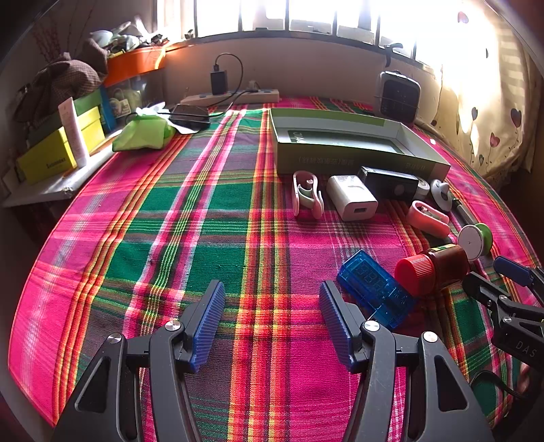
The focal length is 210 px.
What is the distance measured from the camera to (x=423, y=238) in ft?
0.501

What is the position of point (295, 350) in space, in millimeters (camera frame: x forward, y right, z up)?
(99, 13, -64)

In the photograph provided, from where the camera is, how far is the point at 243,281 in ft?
0.423

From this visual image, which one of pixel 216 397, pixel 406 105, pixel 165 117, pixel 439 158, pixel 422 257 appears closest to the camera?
pixel 216 397

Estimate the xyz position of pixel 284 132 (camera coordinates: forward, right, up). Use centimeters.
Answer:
(29.2, 2.0, 14.9)

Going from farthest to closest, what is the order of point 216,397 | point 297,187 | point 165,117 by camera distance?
point 165,117
point 297,187
point 216,397

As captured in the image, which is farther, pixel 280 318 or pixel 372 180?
pixel 372 180

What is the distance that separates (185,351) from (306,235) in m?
0.116

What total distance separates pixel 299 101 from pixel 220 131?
292 millimetres

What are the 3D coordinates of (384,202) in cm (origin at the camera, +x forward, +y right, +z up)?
(18.5, 11.2, 2.8)

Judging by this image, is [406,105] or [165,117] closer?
[165,117]

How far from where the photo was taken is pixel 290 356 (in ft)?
0.319

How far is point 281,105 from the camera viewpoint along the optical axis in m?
0.424

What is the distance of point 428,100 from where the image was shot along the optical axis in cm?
44.9

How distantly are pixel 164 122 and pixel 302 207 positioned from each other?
0.765ft

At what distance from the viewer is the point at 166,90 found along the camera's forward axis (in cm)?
51.2

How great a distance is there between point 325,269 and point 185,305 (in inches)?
3.67

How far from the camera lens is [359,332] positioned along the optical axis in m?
0.071

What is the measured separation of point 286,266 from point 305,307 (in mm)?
31

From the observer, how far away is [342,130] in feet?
0.998

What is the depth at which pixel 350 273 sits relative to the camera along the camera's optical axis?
0.385 ft

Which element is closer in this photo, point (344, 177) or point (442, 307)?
point (442, 307)

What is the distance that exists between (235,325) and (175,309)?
0.039 meters
